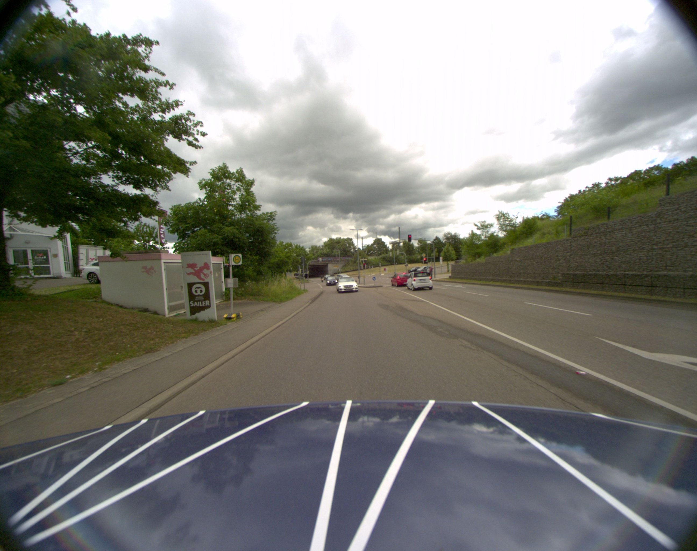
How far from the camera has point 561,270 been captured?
14.4 meters

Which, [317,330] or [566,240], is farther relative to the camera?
[566,240]

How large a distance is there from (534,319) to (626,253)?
7.16 meters

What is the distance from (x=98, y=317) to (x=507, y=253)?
28.2m

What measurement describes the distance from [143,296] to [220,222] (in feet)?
26.4

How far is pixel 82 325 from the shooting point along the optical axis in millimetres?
5805

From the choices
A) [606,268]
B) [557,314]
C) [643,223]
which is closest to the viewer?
[557,314]

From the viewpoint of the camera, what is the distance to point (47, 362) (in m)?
4.43

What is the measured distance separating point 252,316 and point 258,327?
274 centimetres

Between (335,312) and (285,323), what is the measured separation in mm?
3067

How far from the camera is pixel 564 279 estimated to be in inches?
542

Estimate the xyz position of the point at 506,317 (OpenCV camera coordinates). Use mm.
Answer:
(5344, 1328, 8344)

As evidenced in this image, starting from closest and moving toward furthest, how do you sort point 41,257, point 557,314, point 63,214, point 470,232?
point 63,214 < point 557,314 < point 41,257 < point 470,232

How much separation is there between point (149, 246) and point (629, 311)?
6432 centimetres

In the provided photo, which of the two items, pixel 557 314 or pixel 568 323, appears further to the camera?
pixel 557 314

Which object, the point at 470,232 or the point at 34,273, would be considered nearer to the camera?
the point at 34,273

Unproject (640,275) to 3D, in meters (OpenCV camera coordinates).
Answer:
(11.93, -0.13, 10.06)

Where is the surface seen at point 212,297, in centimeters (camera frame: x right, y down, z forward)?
(-465, 64, 826)

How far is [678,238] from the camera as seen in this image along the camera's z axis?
8892mm

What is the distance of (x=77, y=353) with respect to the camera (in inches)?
192

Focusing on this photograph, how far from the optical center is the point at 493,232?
28254mm

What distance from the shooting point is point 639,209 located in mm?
11530

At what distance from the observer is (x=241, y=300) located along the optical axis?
1520cm
